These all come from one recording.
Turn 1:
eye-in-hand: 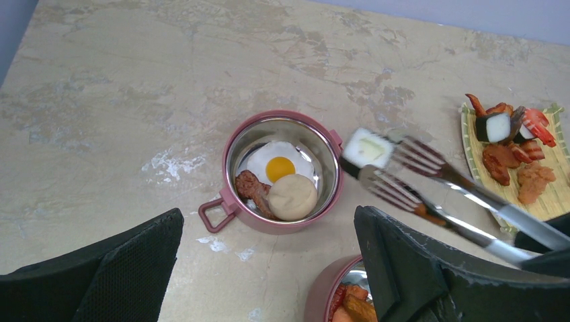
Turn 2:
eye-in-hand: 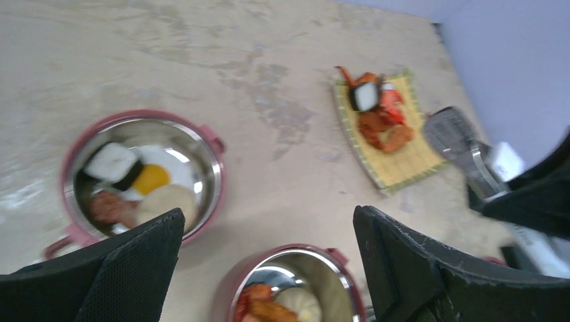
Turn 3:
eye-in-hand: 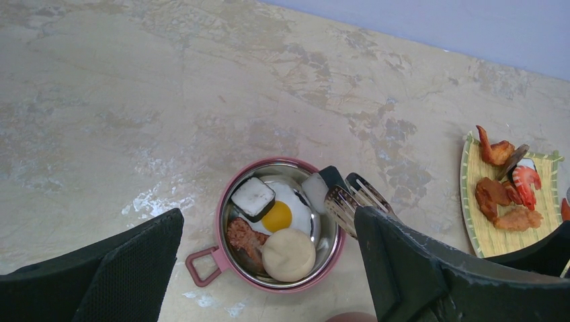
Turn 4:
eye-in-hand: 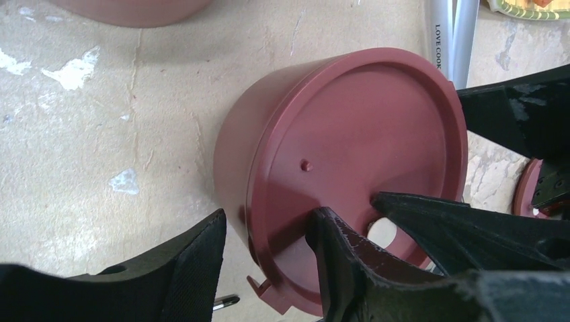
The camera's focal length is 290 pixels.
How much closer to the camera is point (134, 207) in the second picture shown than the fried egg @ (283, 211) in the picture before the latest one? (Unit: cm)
5.4 centimeters
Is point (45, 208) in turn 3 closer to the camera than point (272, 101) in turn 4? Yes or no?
no
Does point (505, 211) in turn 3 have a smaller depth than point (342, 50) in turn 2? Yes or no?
yes
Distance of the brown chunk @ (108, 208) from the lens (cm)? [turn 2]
28.8 centimeters
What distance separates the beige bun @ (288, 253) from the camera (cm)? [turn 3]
30.4 centimeters
